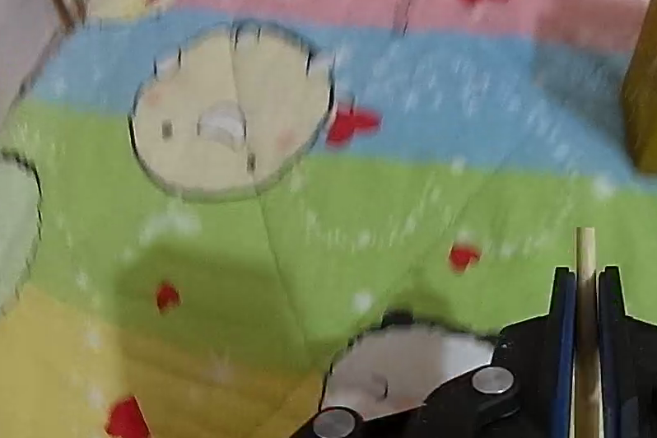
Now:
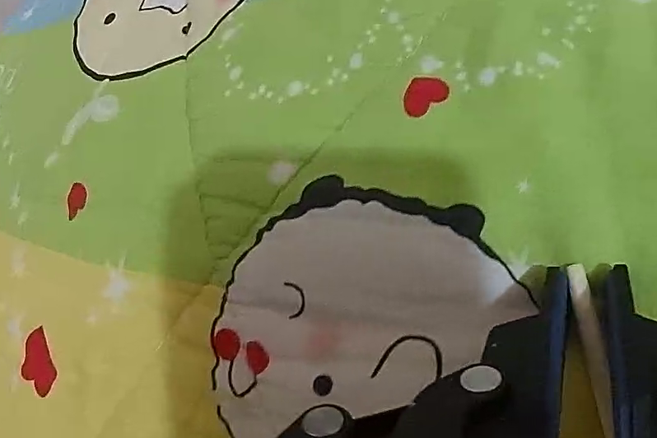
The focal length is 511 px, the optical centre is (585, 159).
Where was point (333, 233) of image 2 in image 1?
[409, 344]
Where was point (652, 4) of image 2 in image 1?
[613, 200]
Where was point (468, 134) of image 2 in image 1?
[496, 288]
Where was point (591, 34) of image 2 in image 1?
[573, 223]
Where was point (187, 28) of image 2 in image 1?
[252, 161]
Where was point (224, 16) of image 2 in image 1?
[289, 162]
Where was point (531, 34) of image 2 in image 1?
[533, 219]
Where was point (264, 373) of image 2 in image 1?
hidden
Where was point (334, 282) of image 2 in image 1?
[413, 379]
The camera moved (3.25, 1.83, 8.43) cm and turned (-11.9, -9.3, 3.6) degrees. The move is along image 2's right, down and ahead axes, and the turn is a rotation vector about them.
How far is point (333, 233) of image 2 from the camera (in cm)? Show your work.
Same point in image 1: (409, 344)
Lens distortion: too large to triangulate
Estimated depth ~ 12.4 cm
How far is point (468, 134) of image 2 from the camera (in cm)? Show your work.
Same point in image 1: (496, 288)
Lens distortion: small
Corrected for the turn = (496, 288) rotated by (11.9, 9.3, -3.6) degrees = (586, 181)
Shift in x = 586 - 468 = 118 px
Pixels from centre = 586 - 585 = 1 px
Depth = (focal length * move right - pixels from centre * move ahead) / shift = (511 * 3.25 - 1 * 8.43) / 118 = (1660.75 - 8.43) / 118 = 1652.32 / 118 = 14.0 cm
